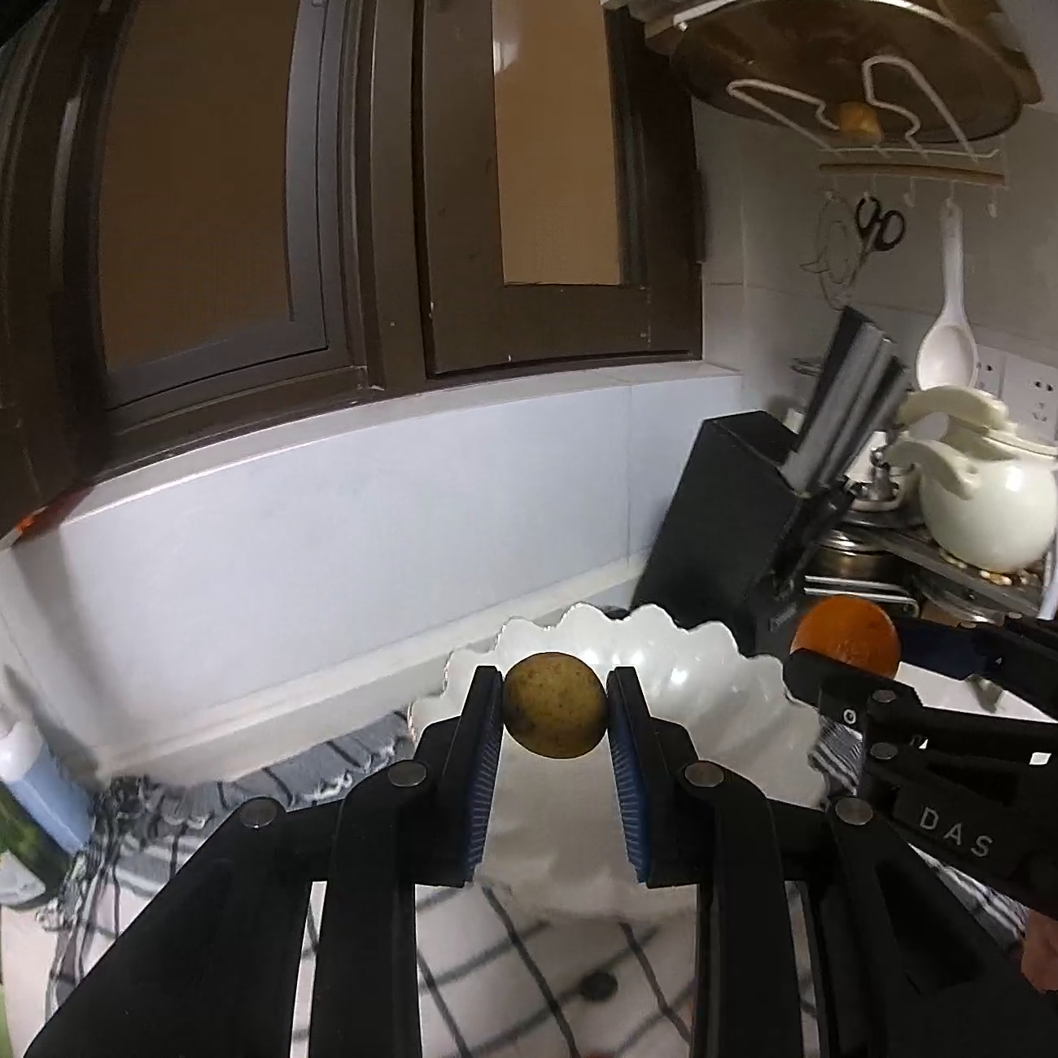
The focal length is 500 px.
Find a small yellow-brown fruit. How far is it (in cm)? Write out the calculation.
Location: (553, 703)
Opposite edges: (555, 652), (555, 758)
Size in pixels = 758 - 652 = 106 px
Real size ≈ 2.5 cm
Depth = focal length × real size / size in pixels = 500 × 2.5 / 106 = 11.8 cm
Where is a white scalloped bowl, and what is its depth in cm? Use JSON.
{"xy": [553, 850], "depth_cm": 29.2}
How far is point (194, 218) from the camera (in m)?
0.294
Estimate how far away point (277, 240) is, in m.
0.351
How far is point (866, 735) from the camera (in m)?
0.110
